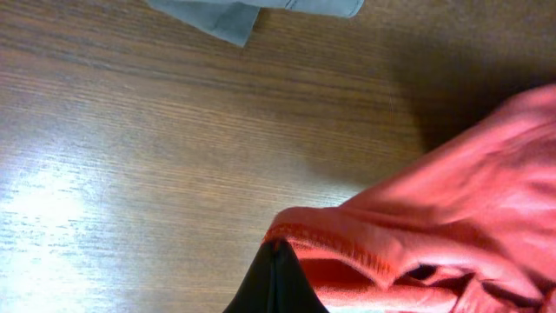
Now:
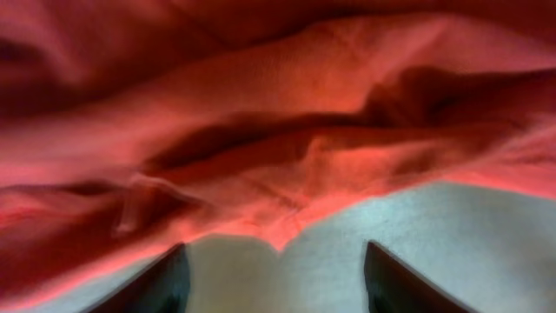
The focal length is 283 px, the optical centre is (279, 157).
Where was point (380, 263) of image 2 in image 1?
on the gripper
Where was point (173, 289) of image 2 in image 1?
on the gripper
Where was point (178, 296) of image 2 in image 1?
on the gripper
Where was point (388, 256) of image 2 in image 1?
on the gripper
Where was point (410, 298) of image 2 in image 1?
on the gripper
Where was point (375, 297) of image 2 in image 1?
on the gripper
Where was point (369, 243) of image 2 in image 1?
on the gripper
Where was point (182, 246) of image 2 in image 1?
on the gripper
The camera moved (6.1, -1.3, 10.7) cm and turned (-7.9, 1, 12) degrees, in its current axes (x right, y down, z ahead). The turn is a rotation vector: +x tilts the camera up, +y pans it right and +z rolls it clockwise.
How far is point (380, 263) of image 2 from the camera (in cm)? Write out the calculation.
Same point in image 1: it moves with the camera, so can't triangulate
Depth ≈ 7.7 cm
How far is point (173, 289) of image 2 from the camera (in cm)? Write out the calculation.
Same point in image 1: it moves with the camera, so can't triangulate
Depth ≈ 7.9 cm
